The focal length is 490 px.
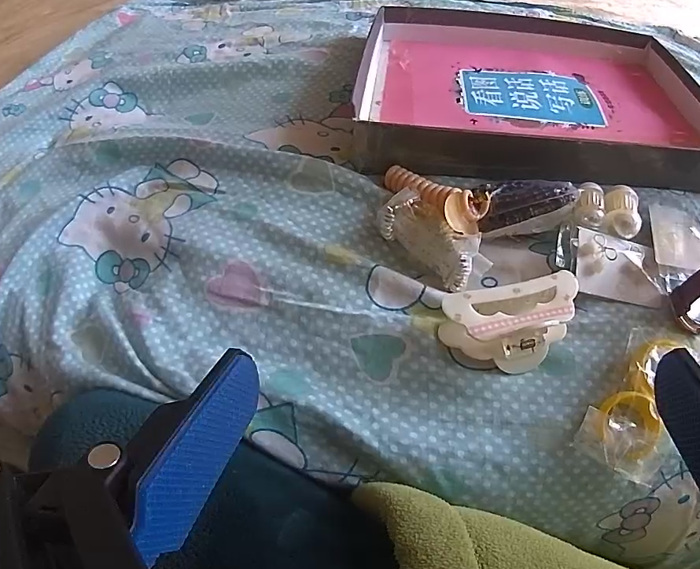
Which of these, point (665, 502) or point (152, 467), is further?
point (665, 502)

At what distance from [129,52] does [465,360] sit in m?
0.492

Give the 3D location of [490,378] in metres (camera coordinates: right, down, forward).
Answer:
(0.070, 0.050, 0.239)

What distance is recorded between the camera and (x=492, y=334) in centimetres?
22.8

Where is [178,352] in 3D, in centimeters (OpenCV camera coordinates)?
(-9.6, 3.9, 25.8)

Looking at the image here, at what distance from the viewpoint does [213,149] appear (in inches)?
12.74

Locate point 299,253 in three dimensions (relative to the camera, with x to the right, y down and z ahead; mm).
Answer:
(-30, -18, 286)

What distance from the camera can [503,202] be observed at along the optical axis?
27.6 cm

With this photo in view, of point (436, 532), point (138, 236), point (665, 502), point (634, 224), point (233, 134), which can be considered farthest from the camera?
point (233, 134)

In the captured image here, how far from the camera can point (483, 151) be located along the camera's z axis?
293 millimetres

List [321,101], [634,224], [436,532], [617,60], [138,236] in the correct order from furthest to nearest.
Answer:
[617,60], [321,101], [138,236], [634,224], [436,532]

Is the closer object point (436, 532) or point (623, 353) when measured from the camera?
point (436, 532)

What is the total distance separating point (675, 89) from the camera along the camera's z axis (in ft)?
1.209

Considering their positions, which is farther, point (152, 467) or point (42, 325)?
point (42, 325)

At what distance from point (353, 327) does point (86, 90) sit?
1.242 feet

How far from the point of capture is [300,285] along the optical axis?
0.900 ft

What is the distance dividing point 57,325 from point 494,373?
266 mm

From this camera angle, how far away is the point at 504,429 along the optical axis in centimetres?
22.7

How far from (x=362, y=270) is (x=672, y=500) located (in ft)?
0.735

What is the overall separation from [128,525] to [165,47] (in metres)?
0.523

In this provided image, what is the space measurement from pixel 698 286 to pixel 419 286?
0.161 m

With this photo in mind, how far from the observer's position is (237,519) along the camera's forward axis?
18.7 cm

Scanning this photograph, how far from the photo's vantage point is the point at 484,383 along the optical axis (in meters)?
0.238
